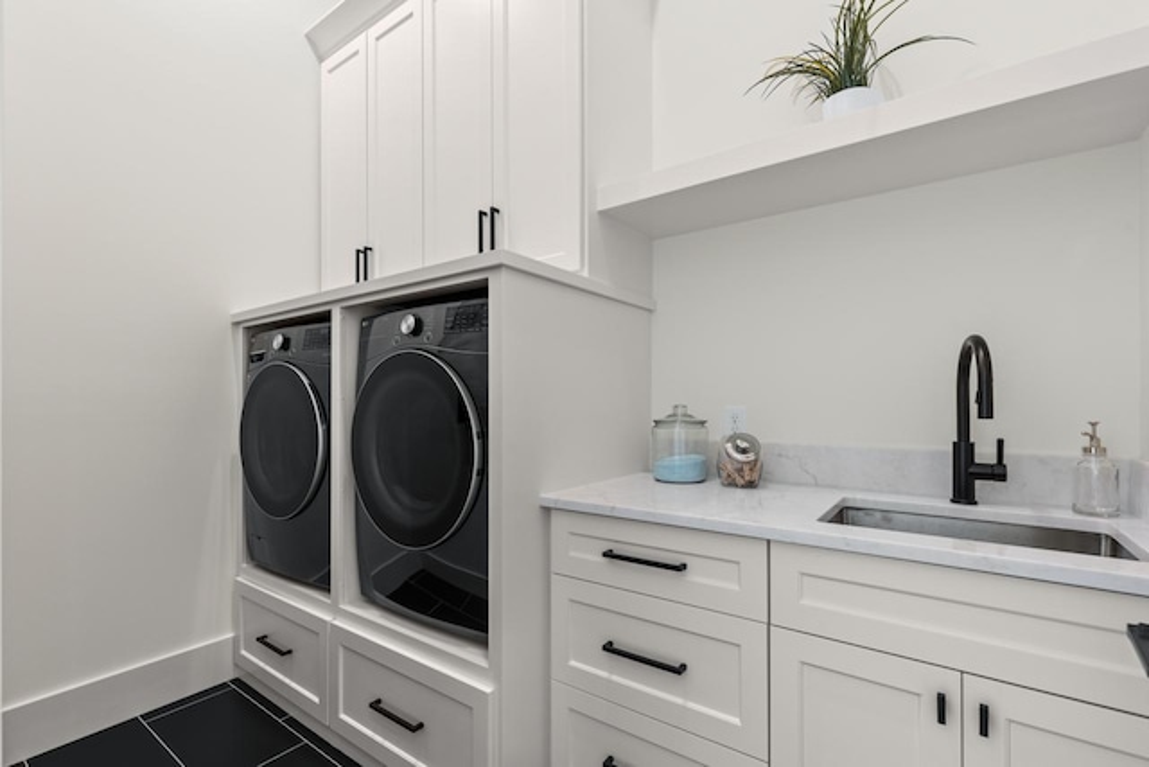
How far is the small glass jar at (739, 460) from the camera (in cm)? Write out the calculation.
Edges: (739, 431), (739, 488)
Physical size ≈ 16.3 cm
Apparent size = 488 − 431 = 57 px
Focal length ≈ 570 px
Depth = focal length × physical size ÷ apparent size = 570 × 16.3 ÷ 57 = 163.0 cm
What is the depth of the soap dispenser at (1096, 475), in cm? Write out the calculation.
Edges: (1096, 420), (1096, 517)
Physical size ≈ 21.5 cm
Apparent size = 517 − 420 = 97 px
Depth = focal length × physical size ÷ apparent size = 570 × 21.5 ÷ 97 = 126.3 cm
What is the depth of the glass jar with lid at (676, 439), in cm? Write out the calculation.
Edges: (679, 403), (679, 483)
Physical size ≈ 25.1 cm
Apparent size = 483 − 403 = 80 px
Depth = focal length × physical size ÷ apparent size = 570 × 25.1 ÷ 80 = 178.8 cm
